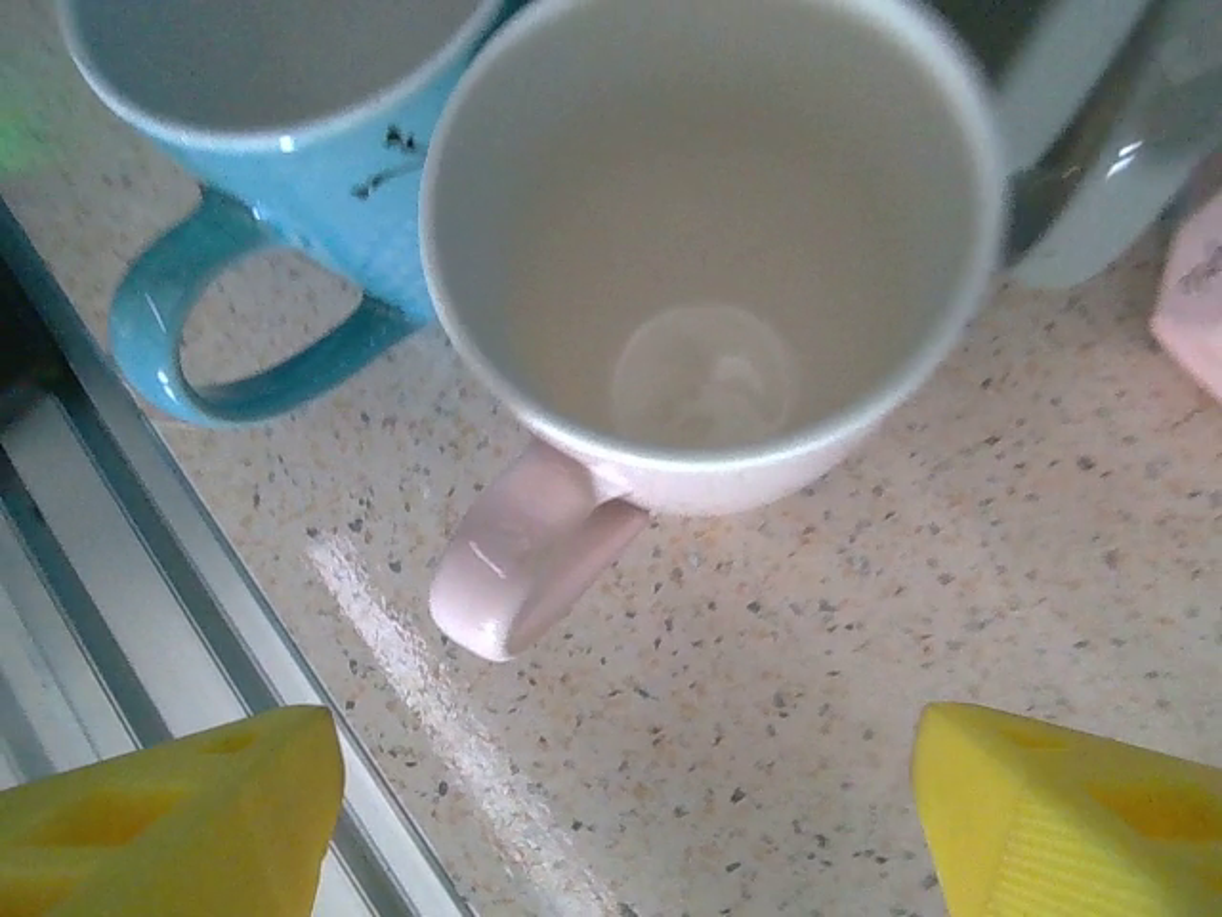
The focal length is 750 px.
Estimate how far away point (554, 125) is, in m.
0.125
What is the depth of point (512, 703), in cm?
19.0
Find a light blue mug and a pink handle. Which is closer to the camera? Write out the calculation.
Light blue mug: pixel (298, 104), depth: about 17.3 cm
Pink handle: pixel (537, 539), depth: about 11.0 cm
Depths: 11.0 < 17.3
Closer: pink handle
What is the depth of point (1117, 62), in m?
0.114
